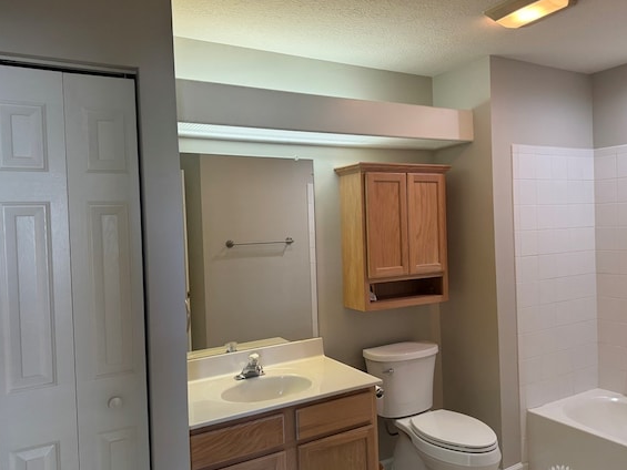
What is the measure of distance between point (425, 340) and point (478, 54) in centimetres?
181

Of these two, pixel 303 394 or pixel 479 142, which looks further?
pixel 479 142

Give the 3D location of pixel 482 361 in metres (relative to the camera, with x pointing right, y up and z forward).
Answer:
(1.03, -0.78, 2.93)

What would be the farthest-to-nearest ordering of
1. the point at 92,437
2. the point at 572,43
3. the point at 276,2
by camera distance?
the point at 572,43, the point at 276,2, the point at 92,437

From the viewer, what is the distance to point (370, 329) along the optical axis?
2.98 m

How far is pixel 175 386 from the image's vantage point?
67.3 inches

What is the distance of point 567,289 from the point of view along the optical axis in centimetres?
310

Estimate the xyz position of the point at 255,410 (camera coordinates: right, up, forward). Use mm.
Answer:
(-233, -711, 1951)

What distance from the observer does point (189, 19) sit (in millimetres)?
2167

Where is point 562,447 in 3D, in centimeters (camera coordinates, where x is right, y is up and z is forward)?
(144, -123, 278)

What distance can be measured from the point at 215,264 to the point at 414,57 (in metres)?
1.64

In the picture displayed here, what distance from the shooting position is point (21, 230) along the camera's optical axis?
5.03 ft

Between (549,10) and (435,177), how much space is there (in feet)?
3.51

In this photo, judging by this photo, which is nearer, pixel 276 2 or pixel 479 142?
pixel 276 2

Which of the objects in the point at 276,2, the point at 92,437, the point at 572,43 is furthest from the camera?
the point at 572,43

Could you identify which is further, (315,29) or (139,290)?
(315,29)

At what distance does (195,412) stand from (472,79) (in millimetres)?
2400

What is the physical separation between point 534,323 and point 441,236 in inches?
31.2

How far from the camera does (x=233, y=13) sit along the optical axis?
2131mm

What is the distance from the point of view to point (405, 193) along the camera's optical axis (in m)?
2.79

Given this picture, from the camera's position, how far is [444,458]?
2426 mm

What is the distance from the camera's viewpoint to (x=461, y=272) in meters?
3.05

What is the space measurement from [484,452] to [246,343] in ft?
4.30
